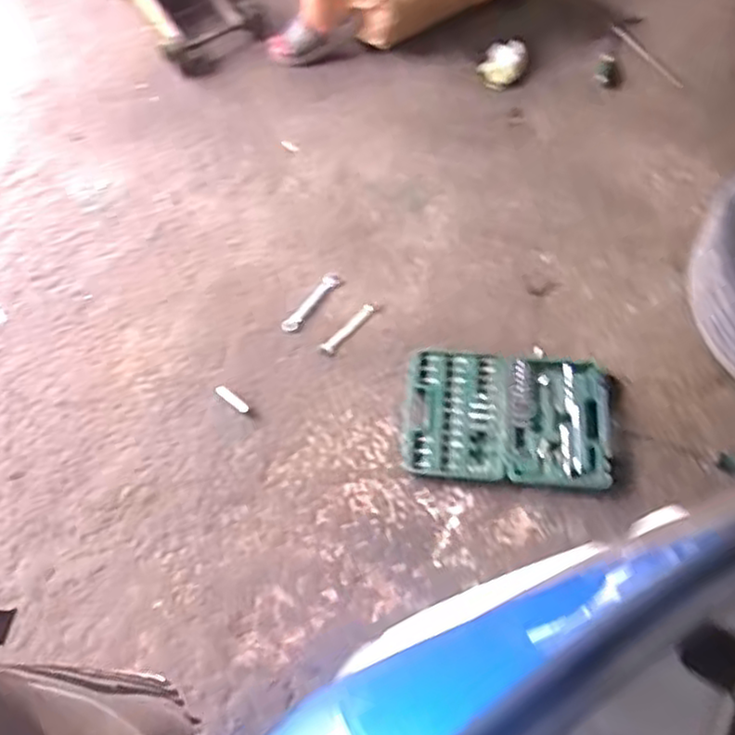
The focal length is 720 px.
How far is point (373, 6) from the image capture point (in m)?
1.866

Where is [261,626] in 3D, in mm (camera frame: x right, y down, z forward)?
(-187, 456, 1267)

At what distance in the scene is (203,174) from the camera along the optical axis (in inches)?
68.92

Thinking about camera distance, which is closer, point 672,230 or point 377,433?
point 377,433

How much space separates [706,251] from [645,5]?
82.8cm

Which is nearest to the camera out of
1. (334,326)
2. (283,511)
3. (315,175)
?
(283,511)

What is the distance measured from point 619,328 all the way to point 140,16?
1.499 m

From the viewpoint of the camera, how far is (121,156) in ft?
5.873

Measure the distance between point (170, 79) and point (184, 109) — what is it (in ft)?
0.369

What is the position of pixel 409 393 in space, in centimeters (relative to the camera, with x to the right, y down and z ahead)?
(8.4, 5.1, 143.6)

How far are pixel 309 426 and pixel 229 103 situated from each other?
2.996ft

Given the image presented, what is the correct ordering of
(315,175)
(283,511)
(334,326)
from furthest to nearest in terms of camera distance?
(315,175) → (334,326) → (283,511)

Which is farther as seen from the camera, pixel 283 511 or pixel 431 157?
pixel 431 157

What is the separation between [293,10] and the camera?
1.860m

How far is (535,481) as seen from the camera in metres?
1.354

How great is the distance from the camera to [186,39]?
186.5cm

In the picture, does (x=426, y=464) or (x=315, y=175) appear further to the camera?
(x=315, y=175)

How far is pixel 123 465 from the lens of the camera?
4.629 ft

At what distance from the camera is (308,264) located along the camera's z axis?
1.612 m

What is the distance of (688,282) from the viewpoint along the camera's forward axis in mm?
1518

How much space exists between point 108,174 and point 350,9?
74.8 cm

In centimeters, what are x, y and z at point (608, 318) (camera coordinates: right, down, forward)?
(50.6, -10.2, 151.7)

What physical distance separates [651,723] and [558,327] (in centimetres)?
113.6
